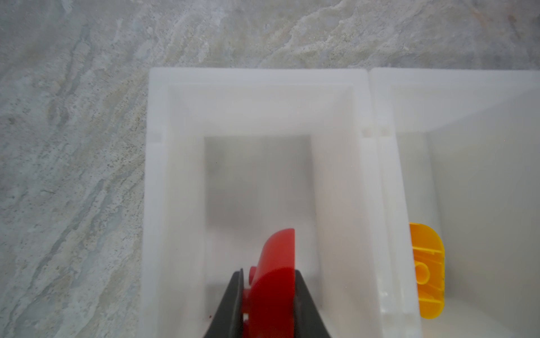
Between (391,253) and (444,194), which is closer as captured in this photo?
(391,253)

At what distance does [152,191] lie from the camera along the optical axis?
9.3 centimetres

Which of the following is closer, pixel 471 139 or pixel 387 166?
pixel 387 166

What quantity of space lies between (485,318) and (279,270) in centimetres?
18.7

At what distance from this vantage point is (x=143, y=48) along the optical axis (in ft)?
0.60

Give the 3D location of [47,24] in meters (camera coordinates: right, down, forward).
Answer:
(-0.208, -0.133, 0.180)

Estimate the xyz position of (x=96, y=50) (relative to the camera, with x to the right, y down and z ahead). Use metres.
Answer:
(-0.161, -0.110, 0.180)

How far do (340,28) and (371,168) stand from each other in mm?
176

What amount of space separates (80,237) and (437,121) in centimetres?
31.7

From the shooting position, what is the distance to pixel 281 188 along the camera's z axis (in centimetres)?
17.3

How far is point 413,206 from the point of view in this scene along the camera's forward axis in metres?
0.18

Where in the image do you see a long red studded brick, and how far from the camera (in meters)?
(278, 254), 0.085 meters

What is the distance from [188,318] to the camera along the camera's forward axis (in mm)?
116

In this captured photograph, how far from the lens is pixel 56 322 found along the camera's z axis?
14.9 cm

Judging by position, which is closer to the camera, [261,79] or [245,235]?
[261,79]

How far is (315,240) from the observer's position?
169mm

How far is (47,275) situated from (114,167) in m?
0.09

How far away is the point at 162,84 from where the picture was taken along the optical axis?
0.327ft
